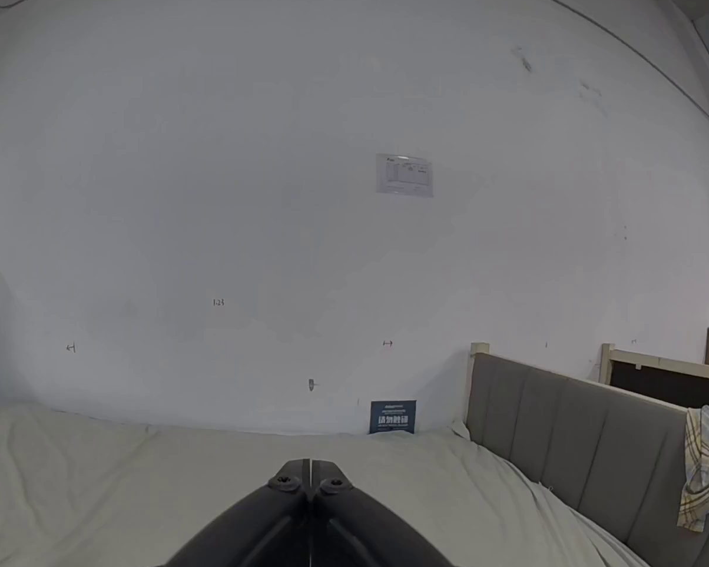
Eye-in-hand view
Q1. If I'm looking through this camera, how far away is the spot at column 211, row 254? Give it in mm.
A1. 1113

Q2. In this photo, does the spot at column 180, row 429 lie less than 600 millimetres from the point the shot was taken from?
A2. Nope

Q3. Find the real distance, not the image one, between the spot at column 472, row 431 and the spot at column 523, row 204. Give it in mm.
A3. 963

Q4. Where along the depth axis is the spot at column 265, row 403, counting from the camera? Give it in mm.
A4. 1104

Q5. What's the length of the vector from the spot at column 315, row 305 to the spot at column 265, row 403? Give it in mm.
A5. 396

